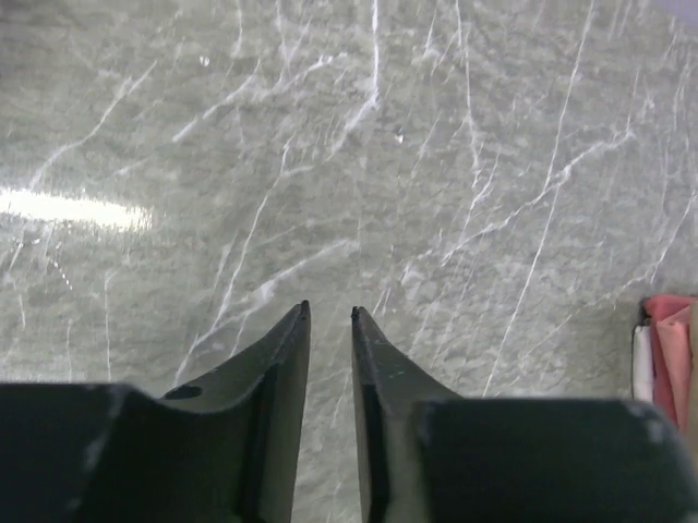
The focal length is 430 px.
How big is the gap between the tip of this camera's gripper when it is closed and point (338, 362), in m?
0.23

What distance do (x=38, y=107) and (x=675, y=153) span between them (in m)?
0.75

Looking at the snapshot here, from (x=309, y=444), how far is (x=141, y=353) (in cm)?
15.3

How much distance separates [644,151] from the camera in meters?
0.57

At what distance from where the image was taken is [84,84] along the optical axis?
11.20 inches

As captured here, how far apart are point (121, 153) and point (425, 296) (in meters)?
0.28

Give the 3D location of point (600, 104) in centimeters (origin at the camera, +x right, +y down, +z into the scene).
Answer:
(31.6, -20.0, 52.7)

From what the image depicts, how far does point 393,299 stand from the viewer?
391 mm

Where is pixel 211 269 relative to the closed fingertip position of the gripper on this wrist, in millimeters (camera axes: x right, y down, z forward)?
(-97, -14, 171)

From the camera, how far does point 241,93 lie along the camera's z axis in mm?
331

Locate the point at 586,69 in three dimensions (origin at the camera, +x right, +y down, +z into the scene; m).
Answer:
(0.291, -0.238, 0.515)

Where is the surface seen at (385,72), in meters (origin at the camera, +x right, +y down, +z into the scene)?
(0.035, -0.176, 0.389)

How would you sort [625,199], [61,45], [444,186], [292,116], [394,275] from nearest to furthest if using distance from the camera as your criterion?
[61,45], [292,116], [394,275], [444,186], [625,199]

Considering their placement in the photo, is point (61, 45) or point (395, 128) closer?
point (61, 45)

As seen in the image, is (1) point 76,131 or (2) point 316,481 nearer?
(1) point 76,131

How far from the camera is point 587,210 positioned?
0.51 m

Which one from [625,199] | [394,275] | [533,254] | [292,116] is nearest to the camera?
[292,116]

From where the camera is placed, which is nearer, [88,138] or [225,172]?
[88,138]

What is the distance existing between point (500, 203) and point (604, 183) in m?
0.18

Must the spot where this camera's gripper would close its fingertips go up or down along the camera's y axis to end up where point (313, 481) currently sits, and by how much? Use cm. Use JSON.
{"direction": "down", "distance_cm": 16.4}

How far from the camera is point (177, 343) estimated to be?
31.0cm

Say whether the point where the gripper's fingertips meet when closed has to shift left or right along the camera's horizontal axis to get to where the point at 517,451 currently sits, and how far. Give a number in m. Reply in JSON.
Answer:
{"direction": "right", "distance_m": 0.019}

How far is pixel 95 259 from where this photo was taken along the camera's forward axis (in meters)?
0.29

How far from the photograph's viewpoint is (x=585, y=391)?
0.51 m

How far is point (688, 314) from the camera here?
497 millimetres

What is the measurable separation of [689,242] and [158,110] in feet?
2.34

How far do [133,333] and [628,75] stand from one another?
2.136 feet
